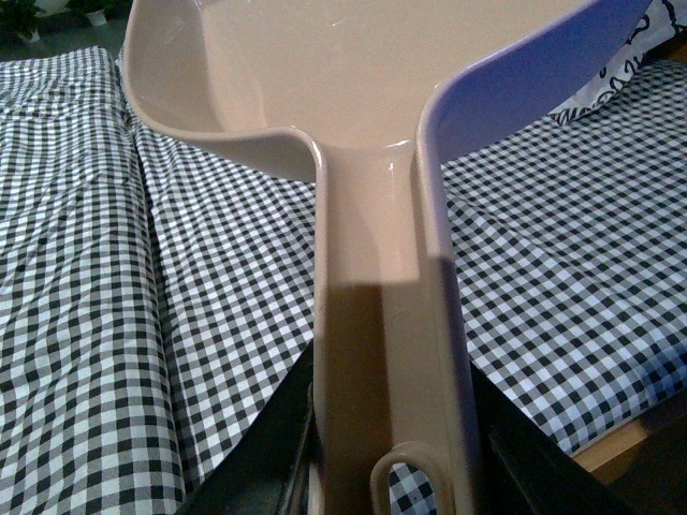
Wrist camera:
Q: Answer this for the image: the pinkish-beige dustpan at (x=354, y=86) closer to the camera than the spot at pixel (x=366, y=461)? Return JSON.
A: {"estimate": false}
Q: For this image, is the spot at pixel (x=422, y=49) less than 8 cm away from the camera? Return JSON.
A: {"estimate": false}
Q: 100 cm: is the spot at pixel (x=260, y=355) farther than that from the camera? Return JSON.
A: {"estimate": false}
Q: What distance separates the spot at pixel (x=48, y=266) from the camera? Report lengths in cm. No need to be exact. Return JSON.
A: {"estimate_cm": 51}
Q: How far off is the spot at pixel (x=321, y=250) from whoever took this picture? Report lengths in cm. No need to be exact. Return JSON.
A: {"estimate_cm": 9}
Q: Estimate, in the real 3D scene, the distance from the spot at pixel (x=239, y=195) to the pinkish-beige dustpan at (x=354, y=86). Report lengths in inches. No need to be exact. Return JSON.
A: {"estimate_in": 22}
